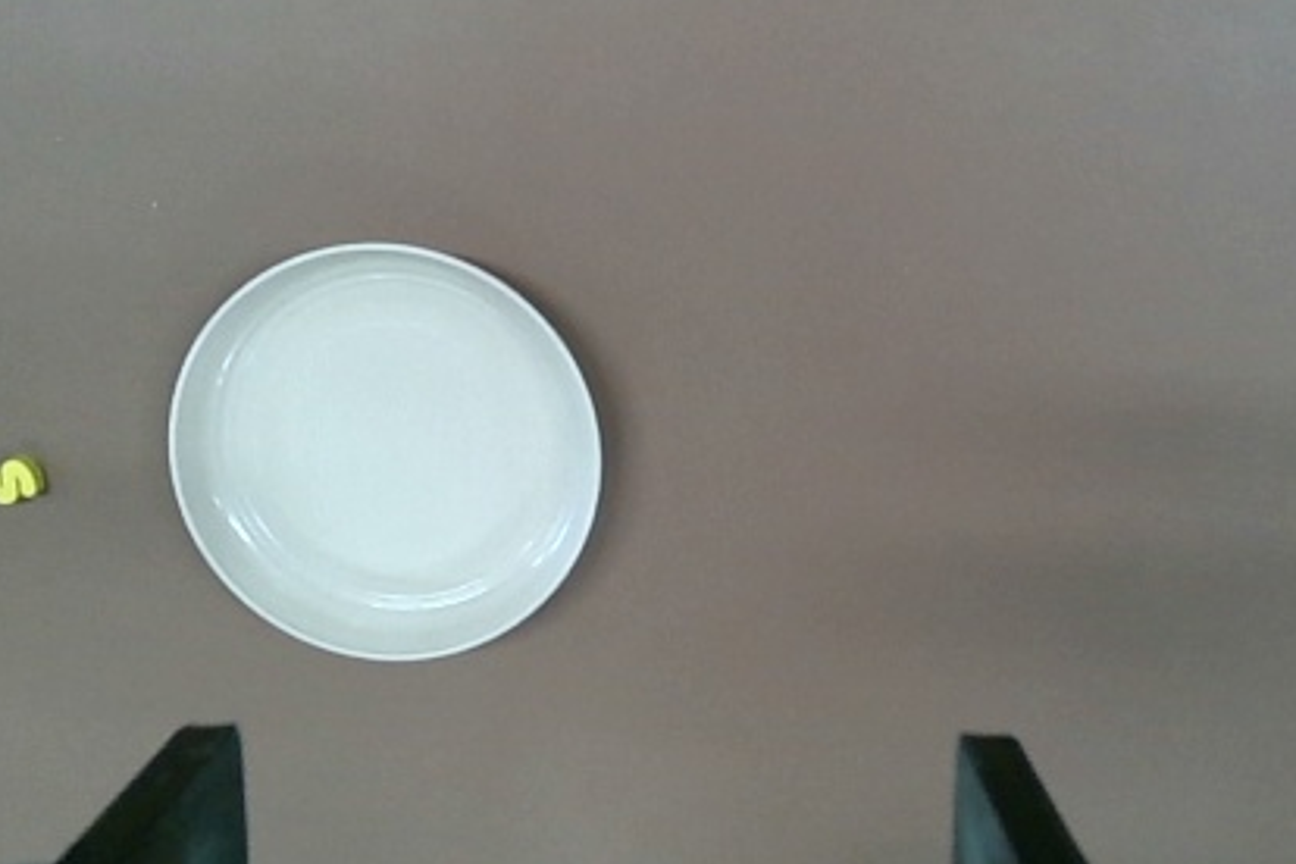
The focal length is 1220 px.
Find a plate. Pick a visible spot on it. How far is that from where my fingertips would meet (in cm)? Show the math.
Where the fingertips would meet: at (610, 762), depth ≈ 16.4 cm
Plate: at (380, 424), depth ≈ 57.4 cm
Forward = object depth - fingertip depth = 57.4 - 16.4 = 41.0 cm
Right of the fingertips ≈ -13.6 cm
Down from the fingertips ≈ -1.1 cm
Total distance = sqrt(forward^2 + right^2 + down^2) = sqrt(41.0^2 + (-13.6)^2 + (-1.1)^2) = 43.2 cm
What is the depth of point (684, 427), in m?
0.574
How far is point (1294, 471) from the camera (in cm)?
57.3
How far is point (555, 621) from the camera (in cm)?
59.5
